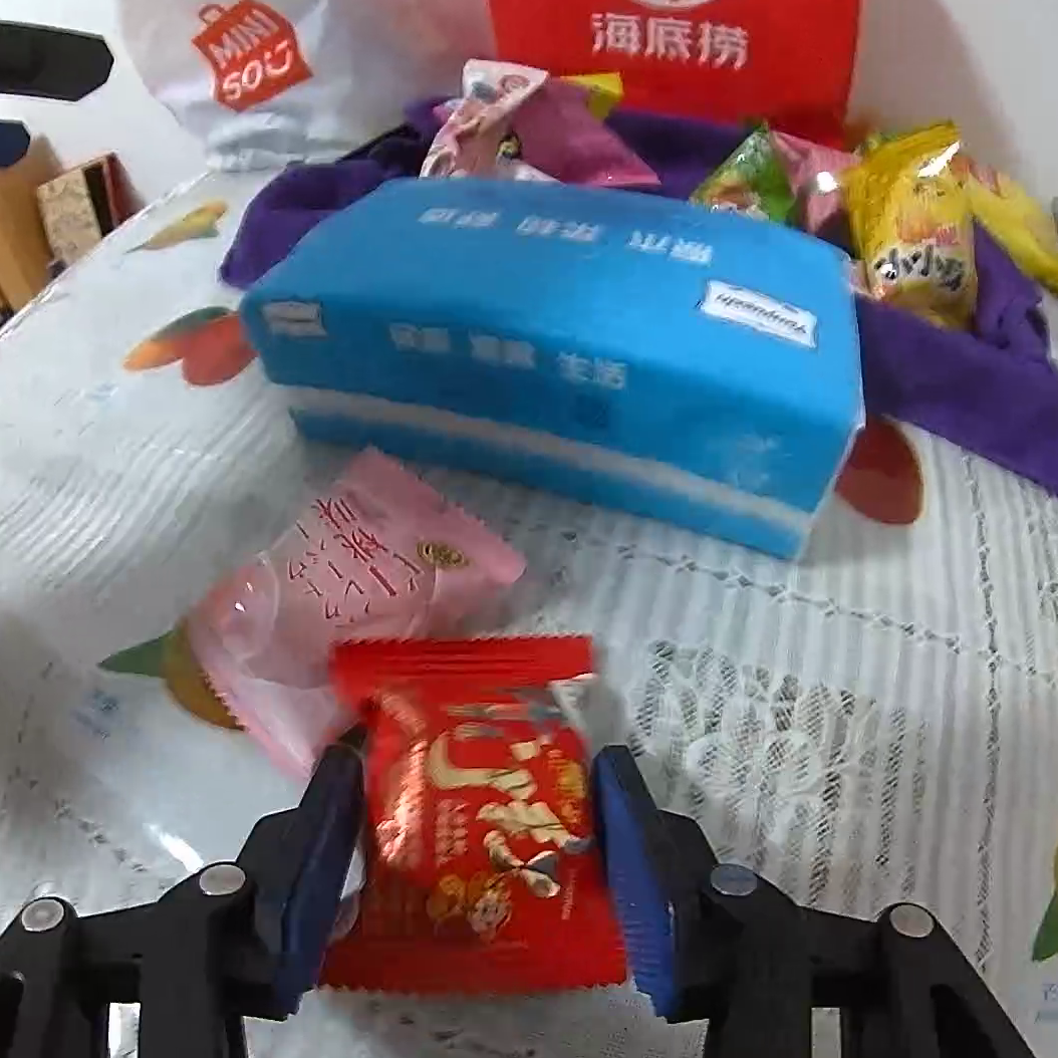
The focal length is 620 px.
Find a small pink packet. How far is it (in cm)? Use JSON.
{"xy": [376, 560], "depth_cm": 13.1}
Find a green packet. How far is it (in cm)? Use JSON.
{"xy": [751, 184], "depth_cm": 18.6}
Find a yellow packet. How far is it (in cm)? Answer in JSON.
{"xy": [906, 202], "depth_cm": 14.0}
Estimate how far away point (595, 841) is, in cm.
9.9
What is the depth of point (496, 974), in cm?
9.0
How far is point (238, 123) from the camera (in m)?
0.34
